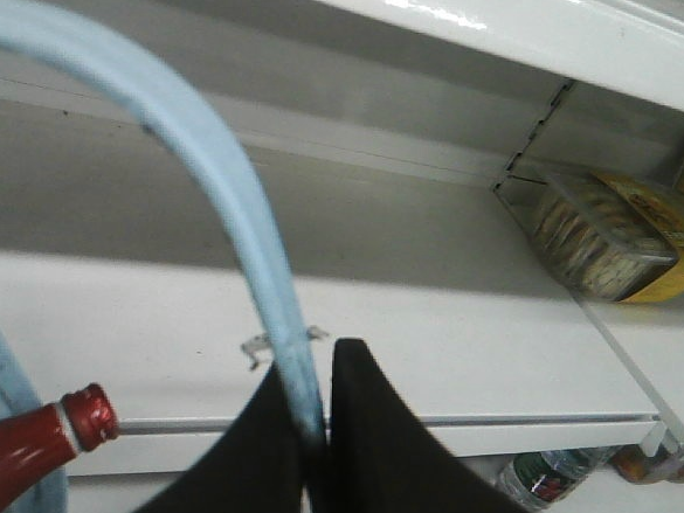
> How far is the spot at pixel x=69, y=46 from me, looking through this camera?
8.9 cm
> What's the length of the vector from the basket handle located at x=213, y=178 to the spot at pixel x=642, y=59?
20.8 cm
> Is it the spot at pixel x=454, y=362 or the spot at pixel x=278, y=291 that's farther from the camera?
The spot at pixel x=454, y=362
